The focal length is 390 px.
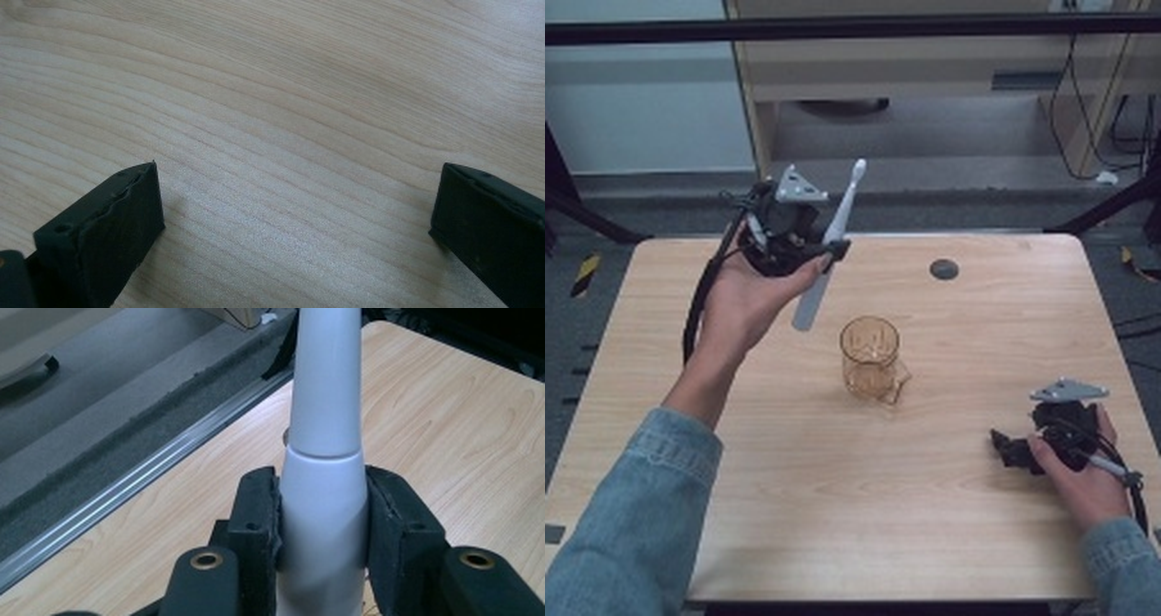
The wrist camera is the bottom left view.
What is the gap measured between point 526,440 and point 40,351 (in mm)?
1284

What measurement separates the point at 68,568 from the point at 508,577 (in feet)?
1.376

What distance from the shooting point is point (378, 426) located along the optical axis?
1.486 ft

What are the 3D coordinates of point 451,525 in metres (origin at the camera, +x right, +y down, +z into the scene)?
(0.170, 0.061, 0.361)

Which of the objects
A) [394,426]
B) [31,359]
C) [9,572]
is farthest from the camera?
[31,359]

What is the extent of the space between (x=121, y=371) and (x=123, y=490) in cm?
62.5

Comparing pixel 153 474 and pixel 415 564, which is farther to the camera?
pixel 153 474

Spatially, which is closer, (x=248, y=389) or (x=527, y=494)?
(x=527, y=494)

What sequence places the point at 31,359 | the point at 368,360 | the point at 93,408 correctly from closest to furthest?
the point at 368,360
the point at 31,359
the point at 93,408

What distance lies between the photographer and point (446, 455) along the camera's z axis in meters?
0.414

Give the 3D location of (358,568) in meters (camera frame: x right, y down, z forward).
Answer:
(0.022, 0.027, 0.096)

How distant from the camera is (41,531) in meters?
1.169

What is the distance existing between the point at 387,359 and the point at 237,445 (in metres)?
0.240

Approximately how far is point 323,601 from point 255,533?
0.108 feet

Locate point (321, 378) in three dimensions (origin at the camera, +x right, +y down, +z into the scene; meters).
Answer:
(0.010, -0.017, 0.081)

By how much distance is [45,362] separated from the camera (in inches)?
65.22

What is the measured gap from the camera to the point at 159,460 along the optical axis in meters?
1.274

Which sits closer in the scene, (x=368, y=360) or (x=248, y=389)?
(x=368, y=360)

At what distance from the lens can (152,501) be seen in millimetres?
431

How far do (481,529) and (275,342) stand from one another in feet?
4.524

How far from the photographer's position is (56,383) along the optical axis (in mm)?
1623

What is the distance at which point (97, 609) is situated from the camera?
0.358m

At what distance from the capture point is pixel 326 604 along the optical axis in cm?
9.5
